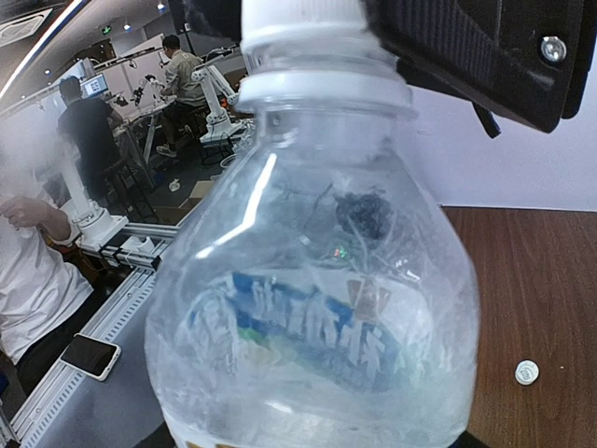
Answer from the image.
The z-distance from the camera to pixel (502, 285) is 43.4 centimetres.
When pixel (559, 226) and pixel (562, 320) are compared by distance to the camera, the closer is pixel (562, 320).
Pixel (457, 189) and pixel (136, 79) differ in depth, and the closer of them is pixel (457, 189).
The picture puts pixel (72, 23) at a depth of 307.5 centimetres.
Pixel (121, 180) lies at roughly 273.9 centimetres from the camera.
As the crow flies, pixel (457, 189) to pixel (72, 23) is 519.5 centimetres.
